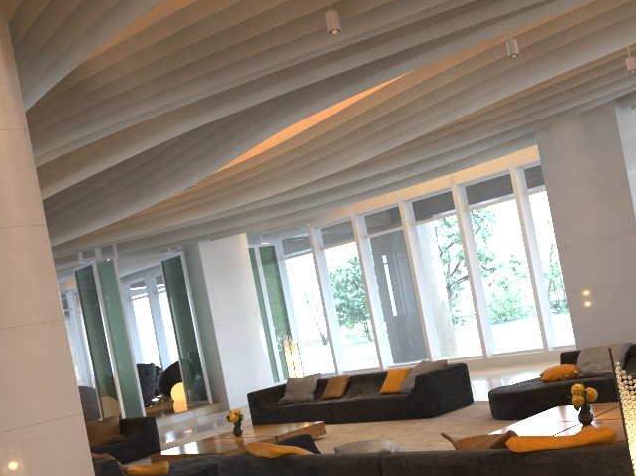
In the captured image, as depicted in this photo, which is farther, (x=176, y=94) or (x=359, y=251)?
(x=359, y=251)

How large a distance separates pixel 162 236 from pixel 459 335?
6048 millimetres

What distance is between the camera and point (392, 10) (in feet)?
20.4

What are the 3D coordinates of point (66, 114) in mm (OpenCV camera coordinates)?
(-2153, -1057, 7902)

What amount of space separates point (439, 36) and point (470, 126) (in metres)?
5.22

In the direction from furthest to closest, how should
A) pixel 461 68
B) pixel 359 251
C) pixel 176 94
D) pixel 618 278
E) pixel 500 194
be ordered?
pixel 359 251, pixel 500 194, pixel 618 278, pixel 461 68, pixel 176 94

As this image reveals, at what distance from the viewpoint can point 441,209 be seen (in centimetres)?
1708

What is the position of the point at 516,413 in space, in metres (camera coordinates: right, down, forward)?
(2.20, 1.95, 9.57)

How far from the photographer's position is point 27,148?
234 inches

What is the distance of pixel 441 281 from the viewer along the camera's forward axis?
677 inches

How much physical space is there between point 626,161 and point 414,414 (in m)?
4.32

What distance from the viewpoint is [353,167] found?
13432 millimetres

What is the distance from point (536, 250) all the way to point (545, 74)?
7.01 meters

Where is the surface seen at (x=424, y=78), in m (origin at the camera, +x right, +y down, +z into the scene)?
(1.13, -1.69, 9.46)

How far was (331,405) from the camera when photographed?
1241 centimetres

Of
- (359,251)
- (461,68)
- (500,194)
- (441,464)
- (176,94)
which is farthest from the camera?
(359,251)

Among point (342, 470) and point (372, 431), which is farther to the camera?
point (372, 431)

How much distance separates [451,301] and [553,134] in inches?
223

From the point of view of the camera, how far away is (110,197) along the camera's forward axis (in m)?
12.8

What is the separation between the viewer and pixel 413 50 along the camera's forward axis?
7571 mm

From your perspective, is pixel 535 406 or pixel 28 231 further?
pixel 535 406

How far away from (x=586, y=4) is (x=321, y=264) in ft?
39.8

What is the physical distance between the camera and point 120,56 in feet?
23.4
